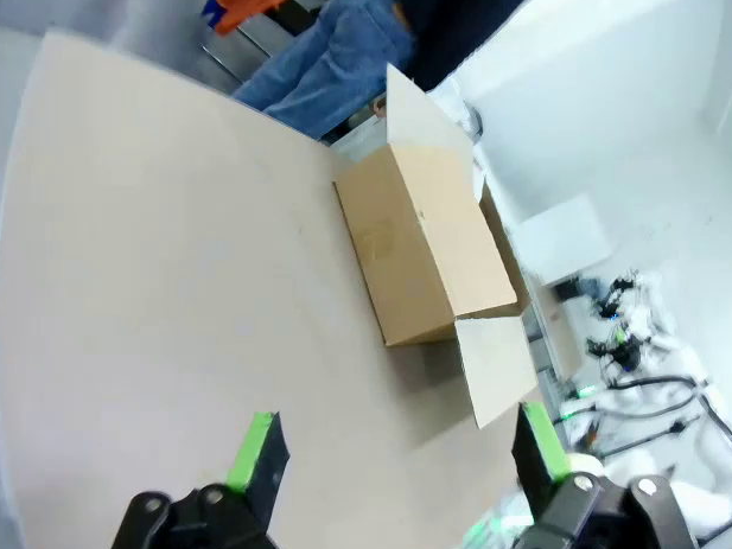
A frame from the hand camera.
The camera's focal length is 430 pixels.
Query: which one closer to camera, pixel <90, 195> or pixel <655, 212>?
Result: Pixel <90, 195> is nearer.
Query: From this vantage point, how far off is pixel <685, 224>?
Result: Pixel <685, 224> sits about 2.64 m away.
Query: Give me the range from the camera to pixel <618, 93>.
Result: Somewhere near 2.20 m.
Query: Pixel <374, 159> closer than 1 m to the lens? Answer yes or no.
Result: yes
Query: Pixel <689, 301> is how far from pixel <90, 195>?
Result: I'd say 3.49 m.
